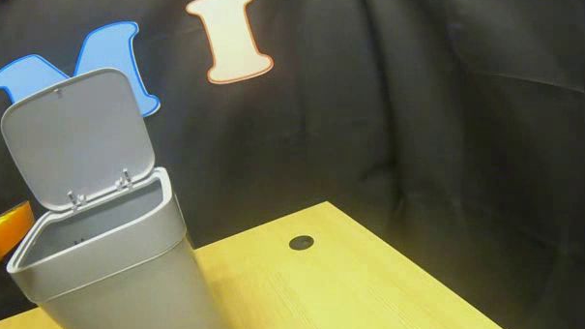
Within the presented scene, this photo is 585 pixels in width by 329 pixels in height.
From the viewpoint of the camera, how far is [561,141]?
46.1 cm

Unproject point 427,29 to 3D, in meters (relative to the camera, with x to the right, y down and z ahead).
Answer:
(0.317, -0.413, 0.661)

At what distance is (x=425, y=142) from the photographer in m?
0.768

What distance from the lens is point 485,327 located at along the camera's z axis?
1.107ft

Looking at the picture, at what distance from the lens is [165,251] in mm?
286

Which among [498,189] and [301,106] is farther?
[301,106]

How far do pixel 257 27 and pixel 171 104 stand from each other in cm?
31.1

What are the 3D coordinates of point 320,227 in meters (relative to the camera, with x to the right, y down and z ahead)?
(0.069, 0.175, 0.738)

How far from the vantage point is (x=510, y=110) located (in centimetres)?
55.4

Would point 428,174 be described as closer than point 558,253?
No

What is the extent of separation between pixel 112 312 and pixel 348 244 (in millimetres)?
508

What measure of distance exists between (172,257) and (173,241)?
0.020 metres

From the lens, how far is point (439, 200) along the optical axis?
0.768 meters

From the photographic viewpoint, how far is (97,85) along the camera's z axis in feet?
1.220

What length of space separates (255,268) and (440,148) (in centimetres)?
56.3

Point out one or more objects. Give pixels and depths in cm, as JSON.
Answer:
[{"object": "desk", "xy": [379, 321], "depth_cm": 40.5}]

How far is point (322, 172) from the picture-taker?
879 millimetres

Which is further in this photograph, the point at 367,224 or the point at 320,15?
the point at 367,224
